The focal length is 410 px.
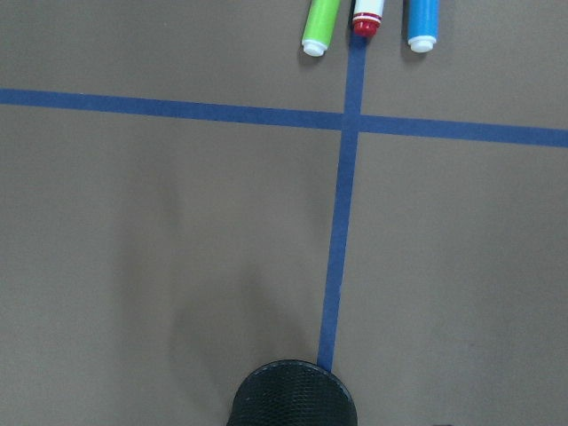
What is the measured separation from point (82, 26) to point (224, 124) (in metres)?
0.11

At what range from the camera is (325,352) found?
10.36 inches

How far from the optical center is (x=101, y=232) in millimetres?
272

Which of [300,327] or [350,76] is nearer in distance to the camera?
[350,76]

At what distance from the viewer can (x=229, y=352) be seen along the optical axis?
10.65 inches

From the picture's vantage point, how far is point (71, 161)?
0.27 meters

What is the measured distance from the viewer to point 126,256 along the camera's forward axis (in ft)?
0.89

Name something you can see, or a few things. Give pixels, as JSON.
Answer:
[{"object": "black mesh cup", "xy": [293, 394]}]

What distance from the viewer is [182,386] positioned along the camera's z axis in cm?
27.7

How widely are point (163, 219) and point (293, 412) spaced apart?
13.9 centimetres

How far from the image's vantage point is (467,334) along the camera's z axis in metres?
0.25

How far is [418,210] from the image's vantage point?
0.25m

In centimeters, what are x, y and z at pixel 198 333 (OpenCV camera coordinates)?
(-5.6, 7.8, 27.2)

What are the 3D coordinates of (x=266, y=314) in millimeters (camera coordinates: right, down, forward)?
(-11, 64, 265)

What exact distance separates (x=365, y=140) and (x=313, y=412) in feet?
0.51

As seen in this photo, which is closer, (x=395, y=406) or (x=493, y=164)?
(x=493, y=164)

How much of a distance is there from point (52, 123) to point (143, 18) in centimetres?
9.0
